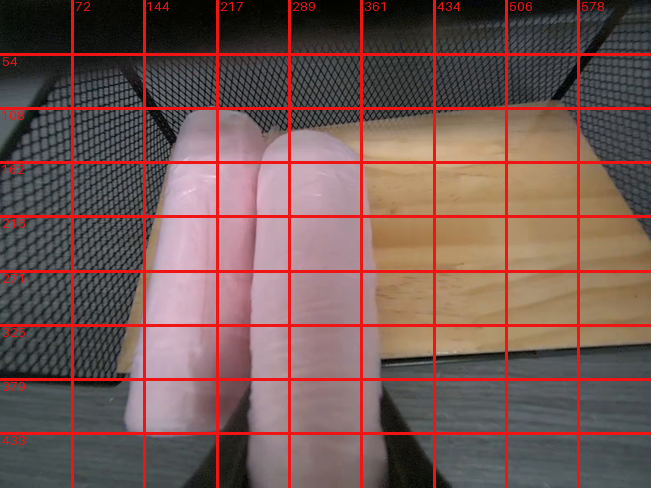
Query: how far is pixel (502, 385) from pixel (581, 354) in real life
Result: 4.3 cm
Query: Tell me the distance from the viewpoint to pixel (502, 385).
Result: 14.0 cm
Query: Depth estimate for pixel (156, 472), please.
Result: 12.9 cm
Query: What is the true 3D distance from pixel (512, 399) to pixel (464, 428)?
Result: 2.7 cm
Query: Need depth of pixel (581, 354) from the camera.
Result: 14.4 cm
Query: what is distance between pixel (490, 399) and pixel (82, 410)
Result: 20.8 cm
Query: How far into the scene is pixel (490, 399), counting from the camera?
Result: 13.8 cm
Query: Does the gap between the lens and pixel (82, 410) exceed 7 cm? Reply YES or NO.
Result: YES
